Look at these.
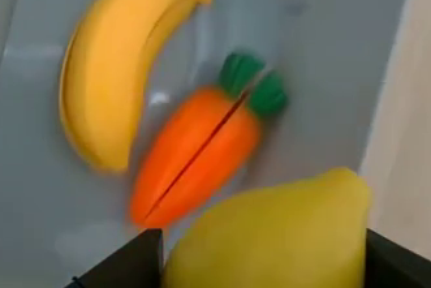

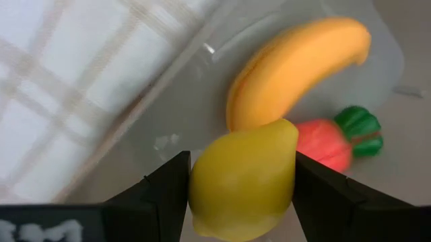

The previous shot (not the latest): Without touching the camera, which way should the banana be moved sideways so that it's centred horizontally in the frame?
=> Right.
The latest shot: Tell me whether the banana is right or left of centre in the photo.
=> Right.
